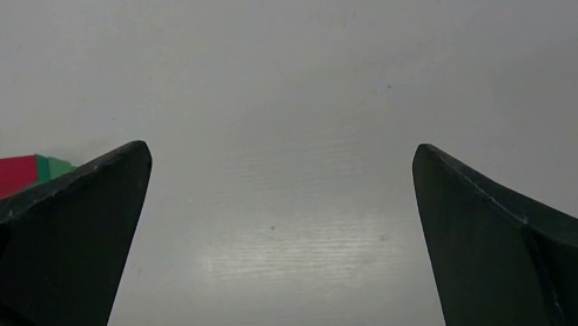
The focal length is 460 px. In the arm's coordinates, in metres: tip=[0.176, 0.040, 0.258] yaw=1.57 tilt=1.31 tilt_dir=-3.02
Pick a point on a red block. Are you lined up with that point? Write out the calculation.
Red block: pixel (8, 174)
Spot straight below the gripper: (423, 238)
Gap right in the picture ≈ -0.362 m
Gap up in the picture ≈ 0.062 m
Picture right, in the arm's axes = (cos(yaw), sin(yaw)) = (cos(1.57), sin(1.57)) = (0.001, 1.000)
Picture up, in the arm's axes = (-sin(yaw), cos(yaw)) = (-1.000, 0.001)
Move = gap right × picture right + gap up × picture up = -0.362 × (0.001, 1.000) + 0.062 × (-1.000, 0.001) = (-0.062, -0.362) m
Goal = tip + move = (0.176, 0.040) + (-0.062, -0.362) = (0.114, -0.322) m
Distance to move = √((-0.062)² + (-0.362)²) = 0.367 m
Lined up (within 0.02 m)? 0.367 ≥ 0.02, so no
